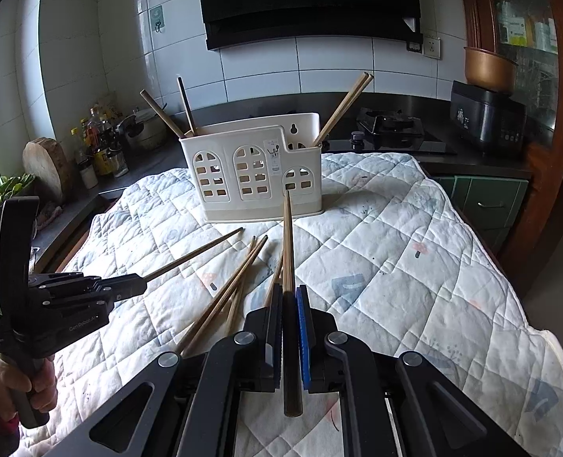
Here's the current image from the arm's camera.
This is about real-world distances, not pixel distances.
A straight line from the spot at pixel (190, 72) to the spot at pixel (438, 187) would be 109 centimeters long.
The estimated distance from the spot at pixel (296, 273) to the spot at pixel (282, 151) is 16 centimeters.
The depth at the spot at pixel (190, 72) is 89 centimeters.
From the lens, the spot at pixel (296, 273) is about 28 centimeters away.
